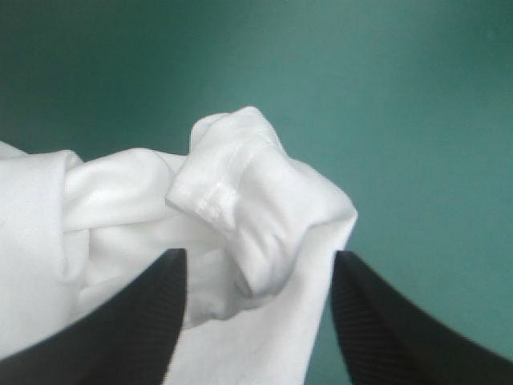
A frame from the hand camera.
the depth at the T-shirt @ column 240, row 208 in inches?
5.5 inches
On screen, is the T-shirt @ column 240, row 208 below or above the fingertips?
above
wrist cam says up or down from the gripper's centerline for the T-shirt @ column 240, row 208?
up
